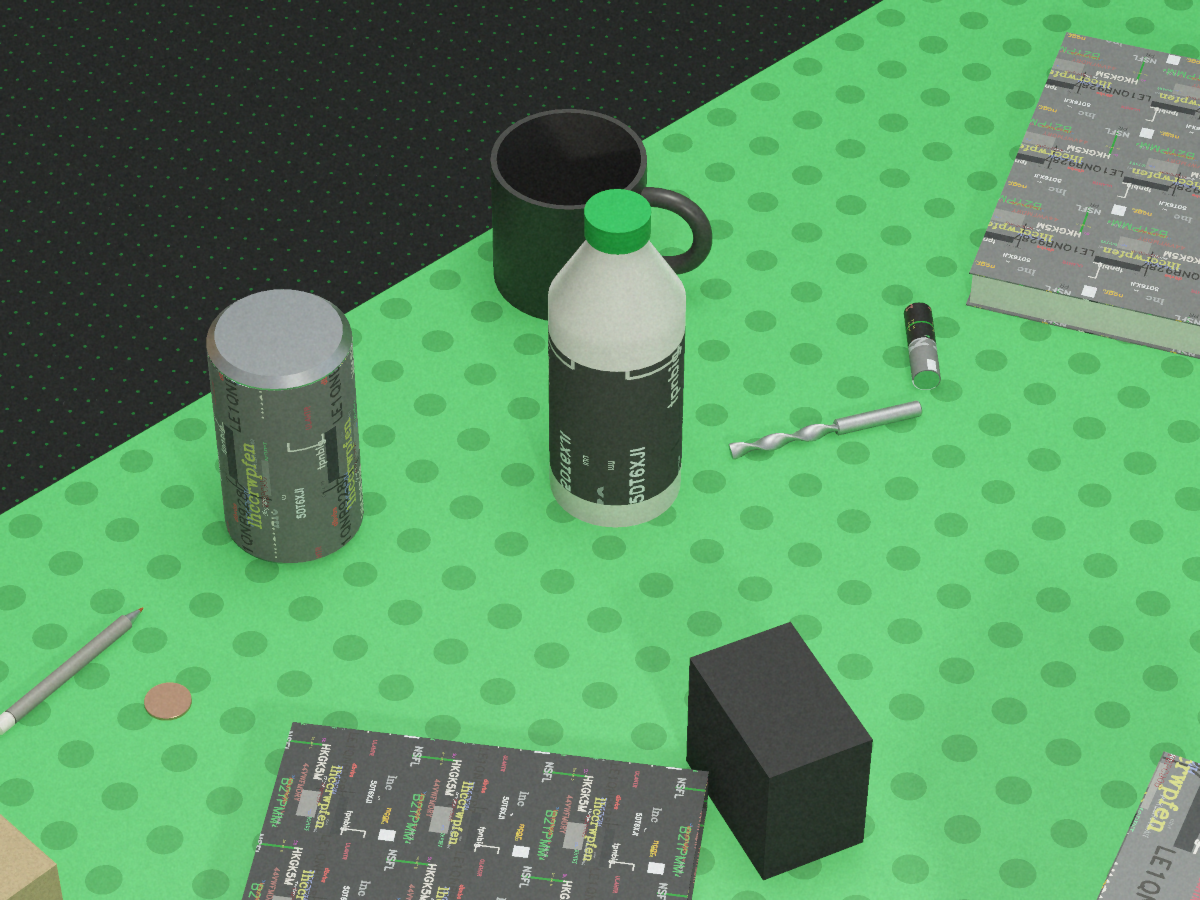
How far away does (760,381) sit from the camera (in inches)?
65.89

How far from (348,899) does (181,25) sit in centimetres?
191.9

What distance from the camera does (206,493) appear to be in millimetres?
1617

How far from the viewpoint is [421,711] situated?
4.984 ft

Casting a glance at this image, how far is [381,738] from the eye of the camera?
147.5cm

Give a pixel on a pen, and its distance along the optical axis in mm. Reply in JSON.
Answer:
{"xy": [67, 670], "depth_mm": 1527}

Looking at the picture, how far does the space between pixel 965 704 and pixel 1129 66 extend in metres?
0.453

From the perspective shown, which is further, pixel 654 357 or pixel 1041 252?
pixel 1041 252

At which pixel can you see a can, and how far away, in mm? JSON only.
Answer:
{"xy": [286, 425], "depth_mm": 1514}

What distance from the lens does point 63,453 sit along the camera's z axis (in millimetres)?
2800

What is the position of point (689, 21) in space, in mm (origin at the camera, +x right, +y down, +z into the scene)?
(86, -411, 3220)

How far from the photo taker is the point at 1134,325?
1.688m

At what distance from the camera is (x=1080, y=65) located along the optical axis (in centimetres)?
181.8

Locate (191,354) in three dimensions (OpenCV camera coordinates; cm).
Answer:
(-35.1, -8.2, 288.6)

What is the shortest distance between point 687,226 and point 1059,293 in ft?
0.661

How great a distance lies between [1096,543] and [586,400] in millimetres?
256

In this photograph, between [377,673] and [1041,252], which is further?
[1041,252]

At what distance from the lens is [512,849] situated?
143.1 centimetres

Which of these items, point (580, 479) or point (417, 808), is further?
point (580, 479)
